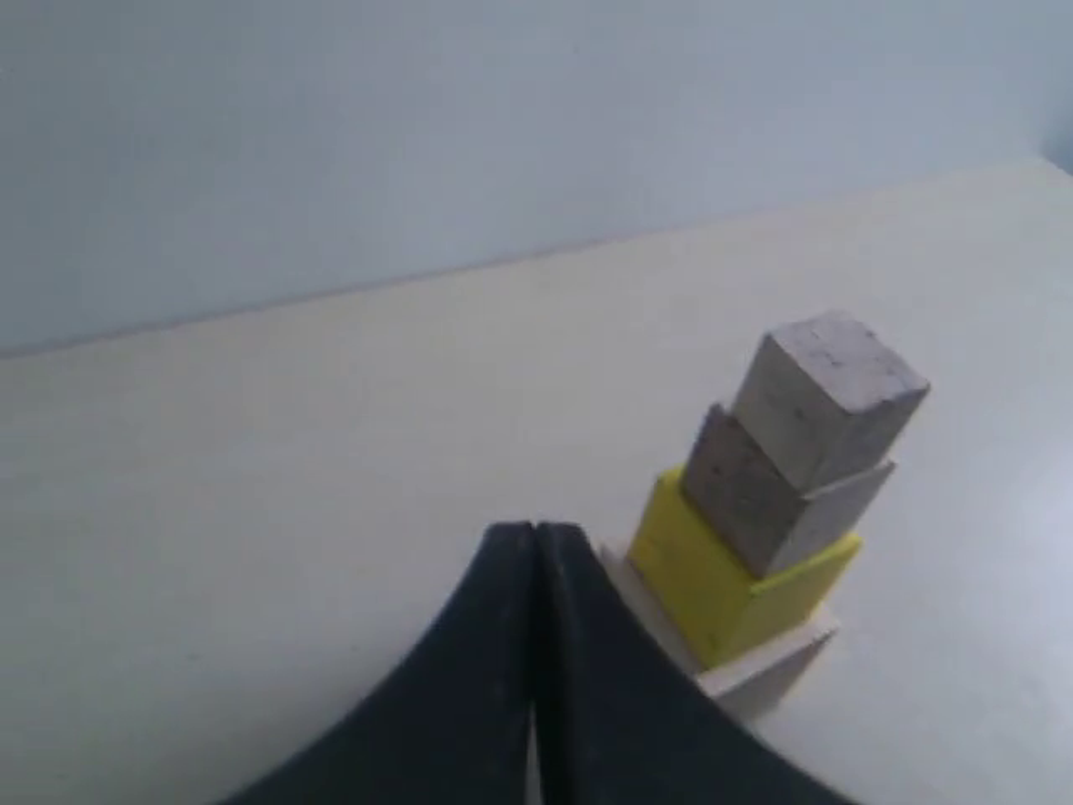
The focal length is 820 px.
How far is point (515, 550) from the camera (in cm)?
10.5
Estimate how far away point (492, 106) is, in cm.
54.2
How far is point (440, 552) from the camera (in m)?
0.46
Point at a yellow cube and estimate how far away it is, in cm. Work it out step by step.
Pixel: (728, 611)
Endpoints: (632, 543), (810, 611)
Size in the image = √((810 − 632)² + (611 − 543)²) = 191 px
Real size ≈ 8.2 cm
Distance from the camera = focal length × real size / size in the image = 820 × 8.2 / 191 = 35.2 cm
